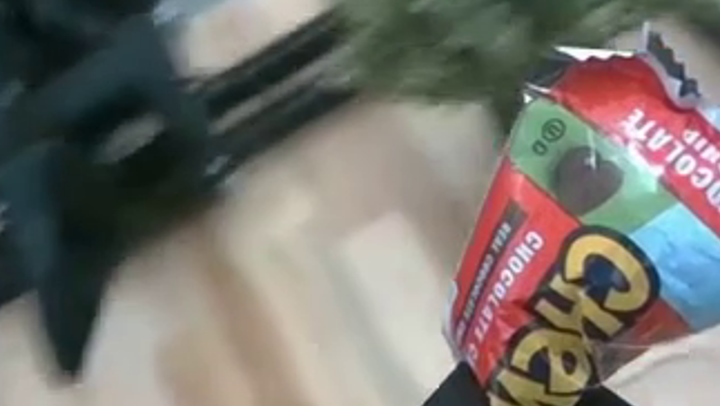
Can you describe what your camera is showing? I see a shiny red, green and blue chocolate chip snack wrapper on the right, with a blurry background of dark shapes, something green at the top and a pale tan surface.
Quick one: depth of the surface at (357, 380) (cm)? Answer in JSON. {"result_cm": 39.8}
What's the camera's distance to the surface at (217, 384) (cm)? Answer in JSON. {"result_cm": 42.7}
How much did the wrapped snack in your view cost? I can't tell what the wrapped snack cost from this photo.
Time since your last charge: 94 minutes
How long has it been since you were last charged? It has been 94 minutes since my last charge.
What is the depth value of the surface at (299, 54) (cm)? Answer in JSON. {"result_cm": 54.5}
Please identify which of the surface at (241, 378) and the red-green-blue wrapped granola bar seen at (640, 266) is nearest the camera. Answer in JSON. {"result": "red-green-blue wrapped granola bar seen at (640, 266)"}
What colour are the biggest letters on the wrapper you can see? The biggest letters on the wrapper are golden yellow.
